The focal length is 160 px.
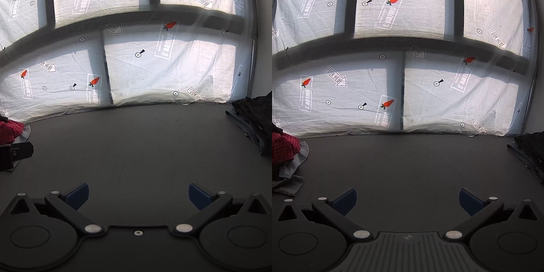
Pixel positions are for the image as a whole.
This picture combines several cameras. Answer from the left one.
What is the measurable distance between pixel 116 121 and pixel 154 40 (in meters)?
0.45

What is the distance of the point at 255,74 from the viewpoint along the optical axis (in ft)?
2.28

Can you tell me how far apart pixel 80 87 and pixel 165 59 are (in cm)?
47.9

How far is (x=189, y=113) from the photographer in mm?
749

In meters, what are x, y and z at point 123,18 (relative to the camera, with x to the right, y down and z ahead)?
(-0.063, -0.570, 0.598)

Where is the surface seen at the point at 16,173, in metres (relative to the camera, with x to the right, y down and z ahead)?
(-0.498, 0.143, 0.492)

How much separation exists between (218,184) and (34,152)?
2.392ft

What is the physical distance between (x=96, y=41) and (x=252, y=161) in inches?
33.77

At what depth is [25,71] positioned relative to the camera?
0.72 meters

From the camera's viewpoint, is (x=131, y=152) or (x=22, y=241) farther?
(x=131, y=152)

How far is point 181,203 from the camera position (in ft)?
1.18

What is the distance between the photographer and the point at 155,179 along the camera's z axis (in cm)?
43.6

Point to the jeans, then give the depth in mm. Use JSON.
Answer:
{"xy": [245, 125], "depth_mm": 572}

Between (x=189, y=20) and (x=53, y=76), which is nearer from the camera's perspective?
(x=189, y=20)

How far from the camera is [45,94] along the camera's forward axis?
82.9 cm

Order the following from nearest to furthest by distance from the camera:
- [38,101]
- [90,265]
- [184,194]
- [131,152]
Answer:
[90,265]
[184,194]
[131,152]
[38,101]

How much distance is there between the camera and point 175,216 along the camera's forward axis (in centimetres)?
33.2

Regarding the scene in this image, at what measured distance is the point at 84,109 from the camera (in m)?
0.88
